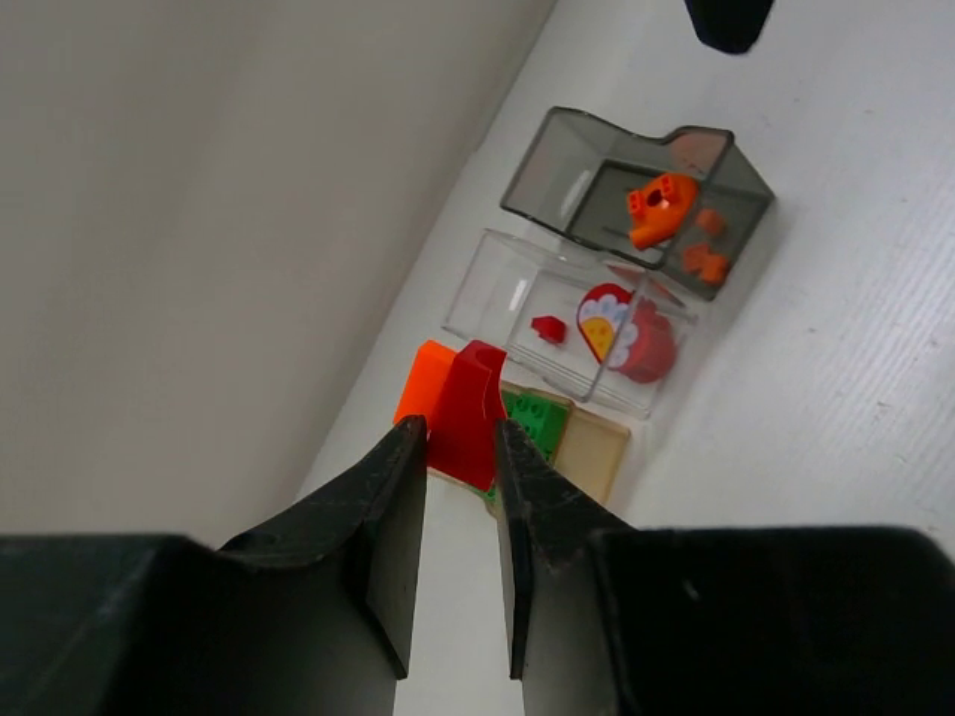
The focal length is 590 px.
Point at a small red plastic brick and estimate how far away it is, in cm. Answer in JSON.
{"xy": [552, 328], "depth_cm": 42.1}
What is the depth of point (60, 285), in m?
0.479
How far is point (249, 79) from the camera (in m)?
0.484
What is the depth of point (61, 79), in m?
0.423
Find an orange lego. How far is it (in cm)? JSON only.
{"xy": [658, 208], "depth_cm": 38.0}
